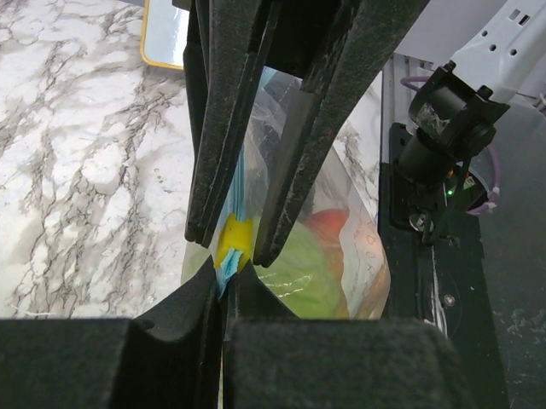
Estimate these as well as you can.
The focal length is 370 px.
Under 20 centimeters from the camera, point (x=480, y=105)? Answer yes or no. no
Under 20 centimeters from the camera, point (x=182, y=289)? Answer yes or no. yes
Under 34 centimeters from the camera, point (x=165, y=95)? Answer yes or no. no
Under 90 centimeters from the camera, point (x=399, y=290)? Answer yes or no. yes
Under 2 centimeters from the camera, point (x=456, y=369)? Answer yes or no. no
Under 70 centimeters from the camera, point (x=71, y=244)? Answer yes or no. yes
